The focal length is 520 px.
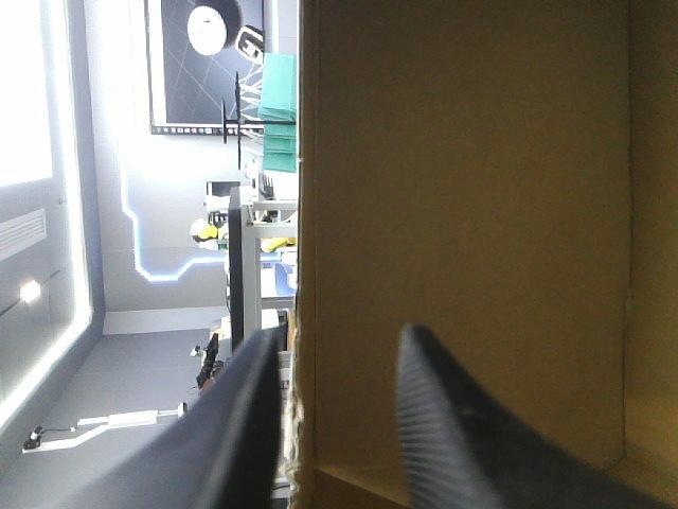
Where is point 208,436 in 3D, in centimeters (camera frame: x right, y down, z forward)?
(-1.8, 3.0, 7.5)

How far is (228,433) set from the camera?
76 millimetres

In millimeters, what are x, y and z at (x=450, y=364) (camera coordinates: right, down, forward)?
(21, 25, 97)

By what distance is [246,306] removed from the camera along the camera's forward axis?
1.988m

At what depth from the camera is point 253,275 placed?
78.69 inches

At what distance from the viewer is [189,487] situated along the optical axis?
0.062m

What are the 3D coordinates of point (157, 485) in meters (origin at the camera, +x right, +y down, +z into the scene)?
(-0.021, 0.030, 0.063)

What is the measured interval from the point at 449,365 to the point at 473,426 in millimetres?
20

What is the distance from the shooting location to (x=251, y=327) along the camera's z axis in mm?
2033

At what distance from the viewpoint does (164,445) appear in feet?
0.239

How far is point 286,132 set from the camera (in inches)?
130.64

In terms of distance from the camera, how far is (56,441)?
2.161 m

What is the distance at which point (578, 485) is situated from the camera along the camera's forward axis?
0.061m

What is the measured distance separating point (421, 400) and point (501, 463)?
28mm

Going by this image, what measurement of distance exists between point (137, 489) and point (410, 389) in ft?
0.181
